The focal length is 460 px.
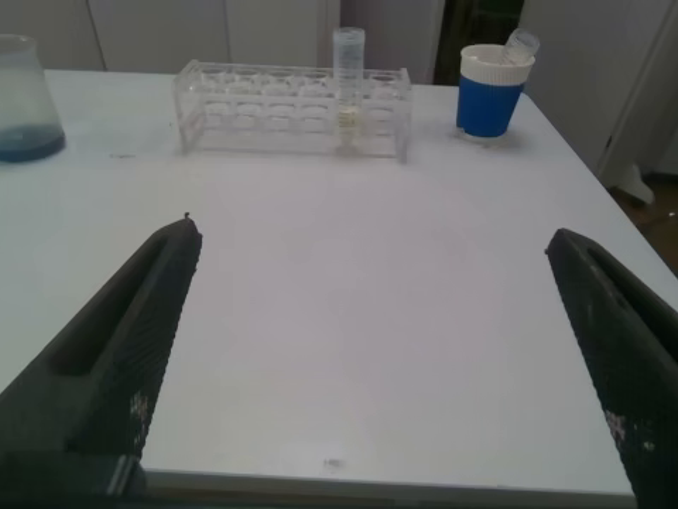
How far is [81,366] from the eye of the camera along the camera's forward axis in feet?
0.262

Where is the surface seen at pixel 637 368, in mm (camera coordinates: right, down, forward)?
(55, 21, 84)

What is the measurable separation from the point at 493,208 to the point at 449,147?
123 mm

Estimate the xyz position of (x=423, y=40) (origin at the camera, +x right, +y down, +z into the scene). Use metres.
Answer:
(0.215, -0.548, 1.177)

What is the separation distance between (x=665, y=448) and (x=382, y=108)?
17.43 inches

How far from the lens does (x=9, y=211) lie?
0.394 m

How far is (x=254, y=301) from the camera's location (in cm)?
32.1

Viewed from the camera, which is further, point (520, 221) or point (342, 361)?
point (520, 221)

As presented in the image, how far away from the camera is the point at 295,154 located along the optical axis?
489 mm

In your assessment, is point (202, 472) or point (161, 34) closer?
point (202, 472)

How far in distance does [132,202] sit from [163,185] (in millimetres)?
35

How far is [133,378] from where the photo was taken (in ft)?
0.274

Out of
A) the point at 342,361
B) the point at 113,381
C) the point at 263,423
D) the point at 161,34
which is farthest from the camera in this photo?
the point at 161,34

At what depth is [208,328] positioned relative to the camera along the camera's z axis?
299 mm

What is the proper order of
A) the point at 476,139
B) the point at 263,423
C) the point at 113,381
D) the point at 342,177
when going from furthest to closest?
the point at 476,139
the point at 342,177
the point at 263,423
the point at 113,381

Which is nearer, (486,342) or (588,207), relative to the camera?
(486,342)

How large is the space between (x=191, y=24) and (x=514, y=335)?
133.8 cm

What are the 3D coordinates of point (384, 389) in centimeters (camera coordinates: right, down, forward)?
(2.7, 7.9, 26.8)

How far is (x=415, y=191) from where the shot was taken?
442mm

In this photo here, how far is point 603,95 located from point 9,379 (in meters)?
1.701

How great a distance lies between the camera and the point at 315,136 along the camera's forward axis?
0.521 meters

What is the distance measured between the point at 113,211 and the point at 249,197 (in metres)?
0.118

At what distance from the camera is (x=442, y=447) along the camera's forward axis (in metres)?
0.241
